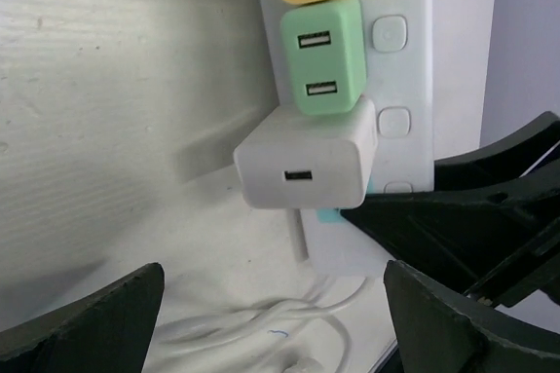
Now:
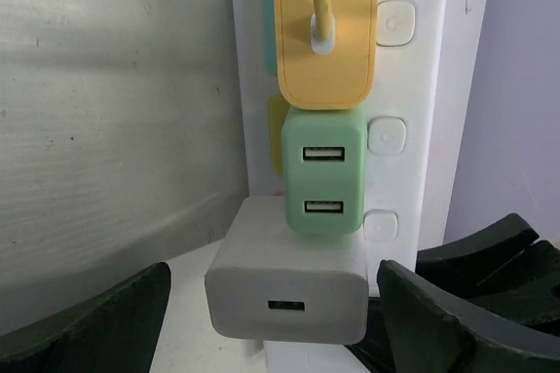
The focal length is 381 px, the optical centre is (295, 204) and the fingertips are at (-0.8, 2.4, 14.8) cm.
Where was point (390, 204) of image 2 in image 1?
[400, 99]
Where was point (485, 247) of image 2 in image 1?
[514, 145]
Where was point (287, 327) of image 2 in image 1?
[301, 195]
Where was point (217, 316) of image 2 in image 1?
[248, 190]
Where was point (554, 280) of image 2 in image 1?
out of view
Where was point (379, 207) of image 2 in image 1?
[391, 104]
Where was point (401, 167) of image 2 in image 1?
[407, 62]
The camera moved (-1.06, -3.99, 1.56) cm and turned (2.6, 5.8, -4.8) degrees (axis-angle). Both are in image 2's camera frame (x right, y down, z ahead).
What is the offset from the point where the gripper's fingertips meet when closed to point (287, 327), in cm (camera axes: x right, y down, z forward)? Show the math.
Match in image 1: (301, 195)
Lens distortion: small
Corrected for the turn = (301, 195) rotated by (-2.6, -5.8, 4.8) degrees = (262, 211)
Parallax in y = 211 - 327 = -116 px
Pixels from centre = 211 - 204 = 7 px
Depth = (focal length * move down - pixels from centre * move ahead) / parallax = (381 * (-3.99) - 7 * 1.56) / (-116) = (-1520.19 - 10.92) / (-116) = -1531.11 / (-116) = 13.2 cm
Right of the camera = (x - centre x) * depth / focal length = (287 - 295) * 13.2 / 381 = -0.3 cm
Down from the camera = (y - centre y) * depth / focal length = (327 - 204) * 13.2 / 381 = 4.3 cm
Offset = (right, down, depth) - fingertips = (-0.3, 4.3, 13.2) - (-0.8, 2.4, 14.8) = (0.5, 1.9, -1.6) cm
Would the fingertips close on that exact spot? yes
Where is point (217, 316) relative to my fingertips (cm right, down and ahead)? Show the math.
Match in image 1: (248, 190)
Lens distortion: small
Corrected for the turn = (248, 190) rotated by (-2.6, -5.8, 4.8) degrees = (209, 202)
Parallax in y = 202 - 316 = -114 px
Pixels from centre = 202 - 204 = -2 px
Depth = (focal length * move down - pixels from centre * move ahead) / parallax = (381 * (-3.99) - (-2) * 1.56) / (-114) = (-1520.19 - (-3.12)) / (-114) = -1517.07 / (-114) = 13.3 cm
Right of the camera = (x - centre x) * depth / focal length = (217 - 295) * 13.3 / 381 = -2.7 cm
Down from the camera = (y - centre y) * depth / focal length = (316 - 204) * 13.3 / 381 = 3.9 cm
Offset = (right, down, depth) - fingertips = (-2.7, 3.9, 13.3) - (-0.8, 2.4, 14.8) = (-1.9, 1.5, -1.5) cm
Would the fingertips close on that exact spot? yes
